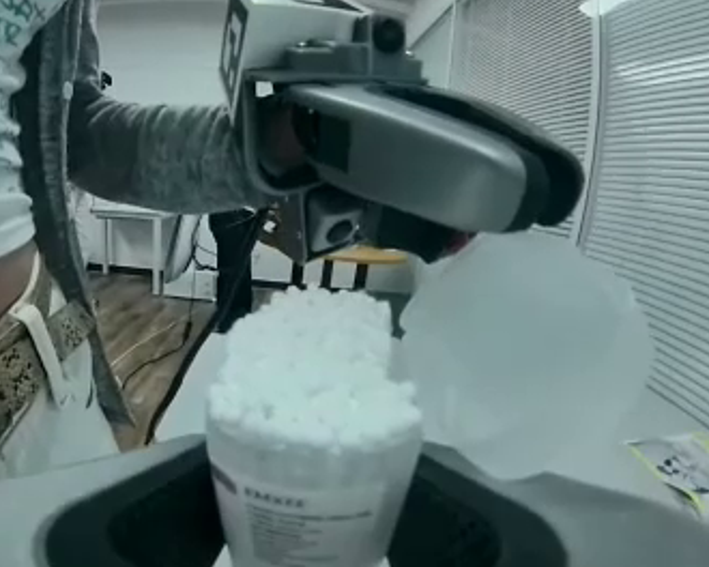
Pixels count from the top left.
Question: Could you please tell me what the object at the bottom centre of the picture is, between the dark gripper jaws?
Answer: It is a labelled tub packed with what look like white cotton swabs.

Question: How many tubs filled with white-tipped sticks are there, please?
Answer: Just one

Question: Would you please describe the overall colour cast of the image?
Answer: Muted, with a cool greenish-blue tint

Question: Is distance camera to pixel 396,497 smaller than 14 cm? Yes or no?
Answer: yes

